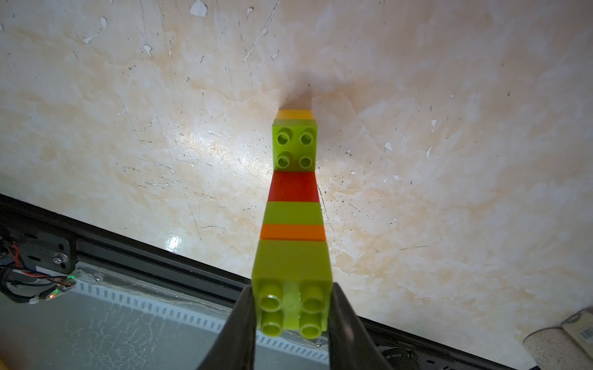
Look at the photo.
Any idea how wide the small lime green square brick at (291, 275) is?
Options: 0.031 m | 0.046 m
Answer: 0.031 m
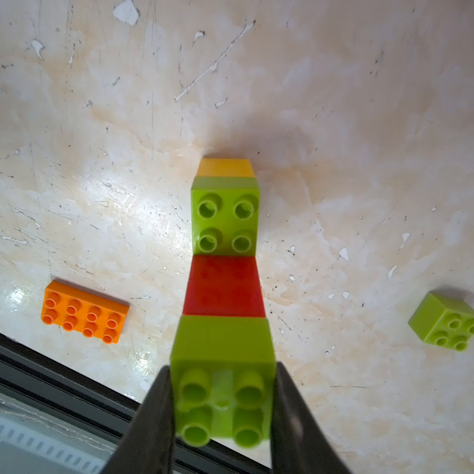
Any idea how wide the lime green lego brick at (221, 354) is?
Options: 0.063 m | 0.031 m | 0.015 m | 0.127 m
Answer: 0.031 m
